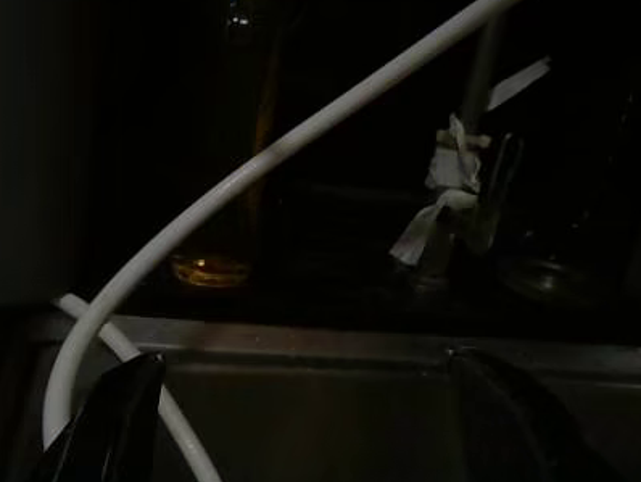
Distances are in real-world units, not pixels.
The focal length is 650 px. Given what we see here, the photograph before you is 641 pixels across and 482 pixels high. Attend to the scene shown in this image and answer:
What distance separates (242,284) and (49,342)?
129mm

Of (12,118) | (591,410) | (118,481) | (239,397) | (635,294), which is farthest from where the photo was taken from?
(635,294)

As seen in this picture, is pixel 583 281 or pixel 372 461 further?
pixel 583 281

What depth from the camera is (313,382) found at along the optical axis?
394 mm

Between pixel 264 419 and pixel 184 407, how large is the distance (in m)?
0.05

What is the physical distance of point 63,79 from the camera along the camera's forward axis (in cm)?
30.1

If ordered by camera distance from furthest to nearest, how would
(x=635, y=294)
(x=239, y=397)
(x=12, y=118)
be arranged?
(x=635, y=294) > (x=239, y=397) > (x=12, y=118)

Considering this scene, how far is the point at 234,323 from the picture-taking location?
0.39 m

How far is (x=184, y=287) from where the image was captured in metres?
0.40

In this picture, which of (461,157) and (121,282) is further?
(461,157)

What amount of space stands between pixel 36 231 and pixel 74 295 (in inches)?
1.91

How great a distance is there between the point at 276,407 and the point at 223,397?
0.112ft

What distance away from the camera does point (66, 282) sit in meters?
0.35

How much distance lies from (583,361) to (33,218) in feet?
1.19

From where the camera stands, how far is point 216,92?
1.202 feet

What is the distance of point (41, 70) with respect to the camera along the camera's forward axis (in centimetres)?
29.1

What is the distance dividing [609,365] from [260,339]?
0.24 metres

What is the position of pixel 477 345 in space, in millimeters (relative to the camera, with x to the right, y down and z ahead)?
(102, 69, 437)

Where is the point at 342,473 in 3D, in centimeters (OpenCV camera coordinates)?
(1.4, 15.0, 41.8)

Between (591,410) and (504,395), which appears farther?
(591,410)

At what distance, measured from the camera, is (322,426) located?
0.40m

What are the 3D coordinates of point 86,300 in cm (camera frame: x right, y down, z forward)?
(-13.4, 3.4, 35.9)

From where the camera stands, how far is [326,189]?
475 mm
